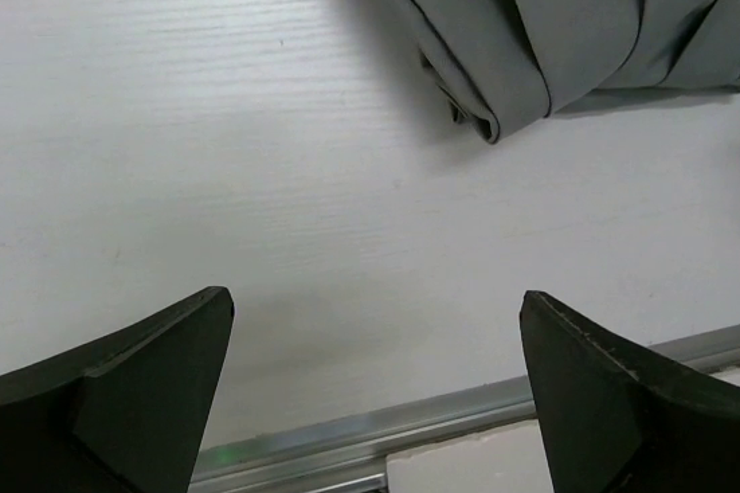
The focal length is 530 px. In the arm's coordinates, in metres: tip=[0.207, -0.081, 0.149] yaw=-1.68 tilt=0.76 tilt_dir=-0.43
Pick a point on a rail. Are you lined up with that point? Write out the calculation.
Rail: at (376, 431)
Spot straight below the gripper: (309, 229)
Gap right in the image ≈ 0.038 m
Gap up in the image ≈ -0.125 m
Image right, in the arm's axes = (cos(yaw), sin(yaw)) = (cos(-1.68), sin(-1.68)) = (-0.109, -0.994)
Image up, in the arm's axes = (-sin(yaw), cos(yaw)) = (0.994, -0.109)
Move = gap right × image right + gap up × image up = 0.038 × (-0.109, -0.994) + (-0.125) × (0.994, -0.109) = (-0.128, -0.024) m
Goal = tip + move = (0.207, -0.081) + (-0.128, -0.024) = (0.079, -0.105) m
Distance to move = √((-0.128)² + (-0.024)²) = 0.130 m
Lined up (within 0.02 m)? 0.130 ≥ 0.02, so no
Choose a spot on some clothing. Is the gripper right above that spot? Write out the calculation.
Clothing: at (578, 8)
Spot straight below the gripper: (309, 229)
Gap right in the image ≈ 0.126 m
Gap up in the image ≈ 0.110 m
Image right, in the arm's axes = (cos(yaw), sin(yaw)) = (cos(-1.68), sin(-1.68)) = (-0.109, -0.994)
Image up, in the arm's axes = (-sin(yaw), cos(yaw)) = (0.994, -0.109)
Move = gap right × image right + gap up × image up = 0.126 × (-0.109, -0.994) + 0.110 × (0.994, -0.109) = (0.096, -0.137) m
Goal = tip + move = (0.207, -0.081) + (0.096, -0.137) = (0.303, -0.218) m
Distance to move = √(0.096² + (-0.137)²) = 0.167 m
Lined up (within 0.02 m)? 0.167 ≥ 0.02, so no
